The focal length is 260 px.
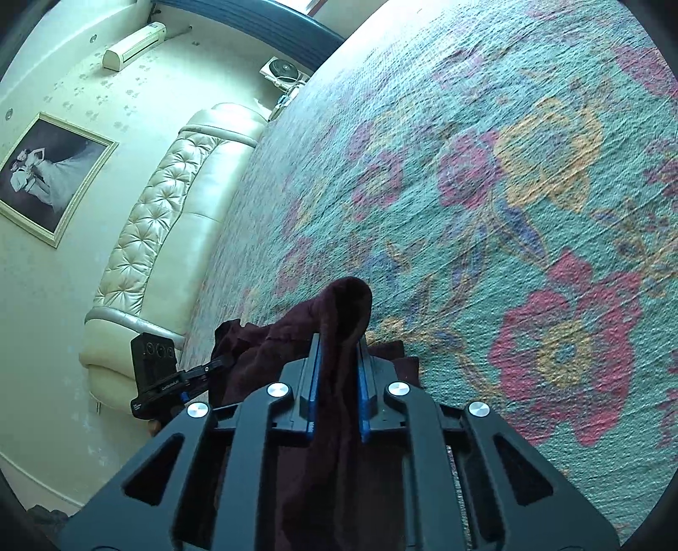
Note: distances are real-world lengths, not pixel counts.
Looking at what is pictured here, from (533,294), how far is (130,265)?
4.968 feet

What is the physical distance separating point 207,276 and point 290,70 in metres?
2.423

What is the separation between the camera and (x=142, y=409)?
0.595 ft

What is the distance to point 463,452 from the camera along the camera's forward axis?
5.6cm

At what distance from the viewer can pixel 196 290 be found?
3.635 feet

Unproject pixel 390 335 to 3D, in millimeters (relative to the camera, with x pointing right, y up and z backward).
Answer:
(28, -34, -152)

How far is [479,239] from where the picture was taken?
0.395 ft

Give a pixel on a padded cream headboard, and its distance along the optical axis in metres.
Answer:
(170,204), 1.190 metres

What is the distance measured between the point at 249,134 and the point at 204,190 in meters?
0.516

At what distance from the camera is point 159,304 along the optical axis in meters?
1.023

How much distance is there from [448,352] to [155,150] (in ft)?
6.966

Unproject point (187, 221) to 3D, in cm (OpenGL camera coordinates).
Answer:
(-83.6, 30.7, -118.4)

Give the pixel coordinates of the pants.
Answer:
(271, 339)

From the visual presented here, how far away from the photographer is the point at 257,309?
0.355m

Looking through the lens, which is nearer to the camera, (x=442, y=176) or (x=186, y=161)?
(x=442, y=176)

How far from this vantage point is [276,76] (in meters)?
1.970

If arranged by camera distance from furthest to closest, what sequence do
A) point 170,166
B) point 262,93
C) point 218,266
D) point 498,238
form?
1. point 262,93
2. point 170,166
3. point 218,266
4. point 498,238

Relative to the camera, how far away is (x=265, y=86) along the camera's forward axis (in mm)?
2072

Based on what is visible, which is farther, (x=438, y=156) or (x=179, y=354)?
(x=179, y=354)
